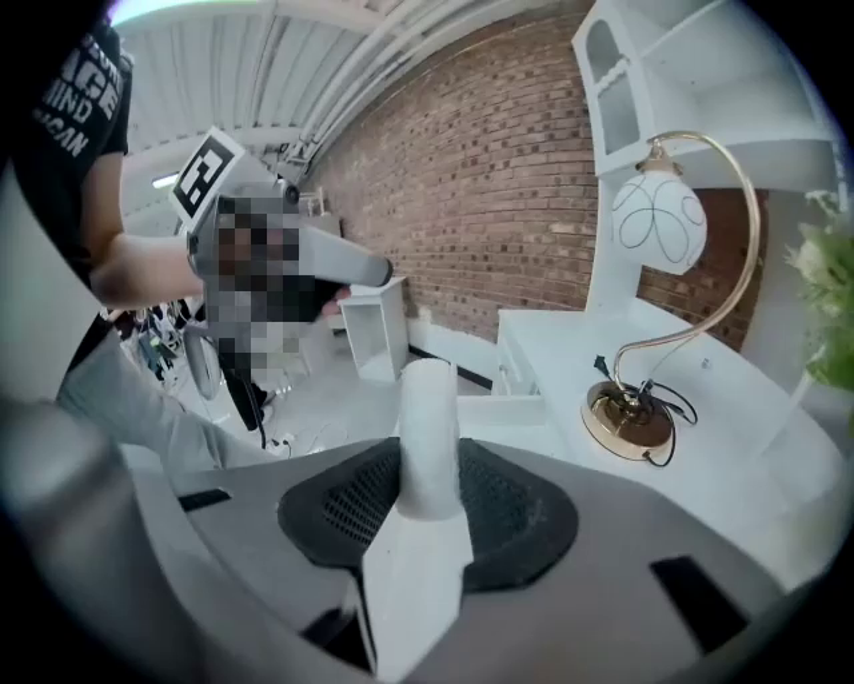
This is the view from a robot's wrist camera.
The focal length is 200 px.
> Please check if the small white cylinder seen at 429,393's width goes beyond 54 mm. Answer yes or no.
no
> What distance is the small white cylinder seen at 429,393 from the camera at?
roughly 11.9 cm
